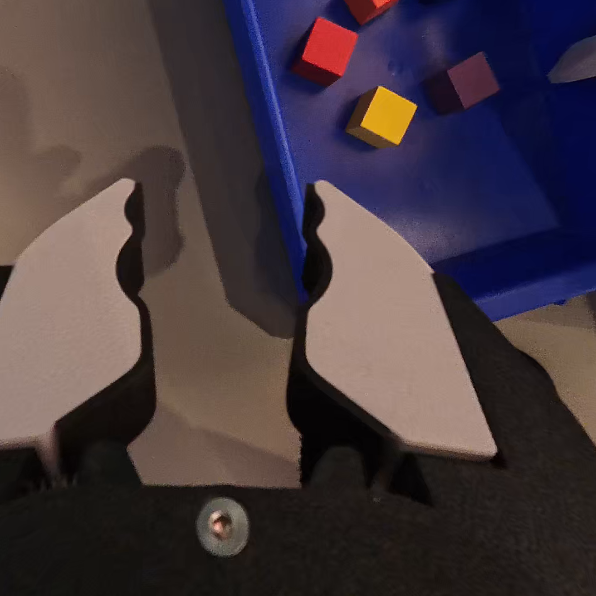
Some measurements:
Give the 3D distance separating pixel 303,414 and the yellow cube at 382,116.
About 8.2 in
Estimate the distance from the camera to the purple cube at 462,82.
About 10.0 in
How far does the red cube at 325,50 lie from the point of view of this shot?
About 9.0 in
